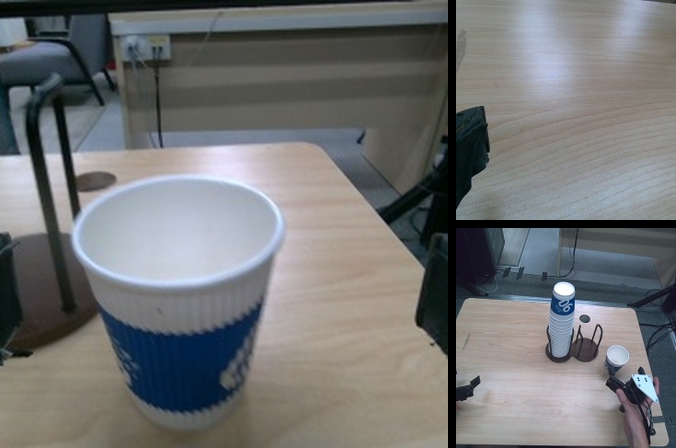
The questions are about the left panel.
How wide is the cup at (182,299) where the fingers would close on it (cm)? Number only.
6.4
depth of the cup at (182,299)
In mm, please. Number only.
127
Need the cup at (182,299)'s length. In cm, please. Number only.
10.1
